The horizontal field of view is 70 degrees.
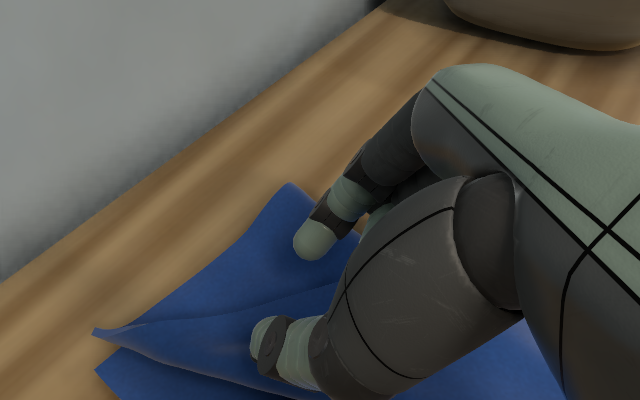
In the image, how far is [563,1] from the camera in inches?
14.82

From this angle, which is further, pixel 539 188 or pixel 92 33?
pixel 92 33

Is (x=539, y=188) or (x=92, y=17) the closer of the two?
(x=539, y=188)

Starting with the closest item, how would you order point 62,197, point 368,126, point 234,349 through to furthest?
1. point 234,349
2. point 62,197
3. point 368,126

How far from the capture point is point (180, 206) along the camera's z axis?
13.18 inches

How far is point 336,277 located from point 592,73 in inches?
12.02

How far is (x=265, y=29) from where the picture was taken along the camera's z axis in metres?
0.420

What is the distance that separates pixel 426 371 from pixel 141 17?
1.016 feet

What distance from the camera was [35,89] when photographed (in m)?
0.285

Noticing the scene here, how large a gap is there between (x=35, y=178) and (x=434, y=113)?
0.942ft

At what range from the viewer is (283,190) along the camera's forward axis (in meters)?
0.303

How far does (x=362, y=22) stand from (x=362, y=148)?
0.348 m

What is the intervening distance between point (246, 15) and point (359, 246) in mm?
339

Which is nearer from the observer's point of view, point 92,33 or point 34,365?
point 34,365

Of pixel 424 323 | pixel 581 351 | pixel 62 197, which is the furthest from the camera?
pixel 62 197

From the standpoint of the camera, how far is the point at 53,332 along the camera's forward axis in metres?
0.273

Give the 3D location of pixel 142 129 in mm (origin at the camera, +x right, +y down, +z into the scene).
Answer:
(-139, -55, 359)

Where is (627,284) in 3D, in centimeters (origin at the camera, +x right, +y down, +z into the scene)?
(4.2, 1.1, 6.2)

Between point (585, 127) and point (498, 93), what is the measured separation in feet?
0.095

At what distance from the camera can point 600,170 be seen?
7.4cm

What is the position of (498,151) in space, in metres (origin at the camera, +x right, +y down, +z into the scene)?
(0.037, -0.010, 0.096)

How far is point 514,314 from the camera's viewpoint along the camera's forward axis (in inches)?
3.68

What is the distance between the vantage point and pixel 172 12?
0.338 metres
